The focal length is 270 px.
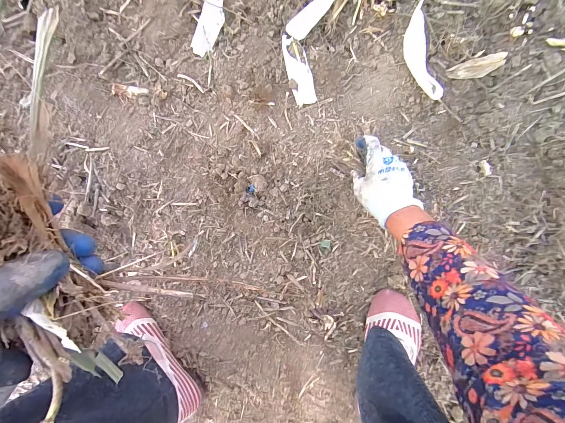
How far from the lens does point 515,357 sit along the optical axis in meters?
0.210

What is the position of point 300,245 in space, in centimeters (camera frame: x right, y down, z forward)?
(3.3, 6.3, 50.3)

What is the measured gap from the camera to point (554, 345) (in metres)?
0.199

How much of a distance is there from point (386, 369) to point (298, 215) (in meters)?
0.267

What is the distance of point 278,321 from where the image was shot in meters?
0.533

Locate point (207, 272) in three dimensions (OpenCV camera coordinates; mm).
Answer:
(-143, 116, 521)

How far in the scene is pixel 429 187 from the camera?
18.41 inches

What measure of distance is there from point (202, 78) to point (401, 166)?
0.370 metres

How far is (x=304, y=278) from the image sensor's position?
506 millimetres

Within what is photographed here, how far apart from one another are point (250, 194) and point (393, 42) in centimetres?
36.2

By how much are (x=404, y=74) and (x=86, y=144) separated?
1.886 ft

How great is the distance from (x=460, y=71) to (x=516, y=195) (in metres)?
0.223

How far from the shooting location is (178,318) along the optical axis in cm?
53.4

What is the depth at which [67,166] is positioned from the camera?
1.643ft

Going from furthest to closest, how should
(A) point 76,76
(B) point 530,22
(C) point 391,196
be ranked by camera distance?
(A) point 76,76 > (B) point 530,22 > (C) point 391,196

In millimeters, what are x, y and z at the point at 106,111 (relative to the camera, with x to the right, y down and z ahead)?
(-320, -182, 496)

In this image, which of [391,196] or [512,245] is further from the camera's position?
[512,245]

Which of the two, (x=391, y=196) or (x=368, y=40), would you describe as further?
(x=368, y=40)

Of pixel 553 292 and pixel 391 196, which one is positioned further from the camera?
pixel 553 292

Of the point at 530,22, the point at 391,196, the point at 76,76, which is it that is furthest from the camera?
the point at 76,76

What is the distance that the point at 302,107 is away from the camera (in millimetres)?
473

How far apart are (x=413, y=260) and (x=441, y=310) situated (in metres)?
0.060

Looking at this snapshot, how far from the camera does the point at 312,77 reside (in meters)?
0.474
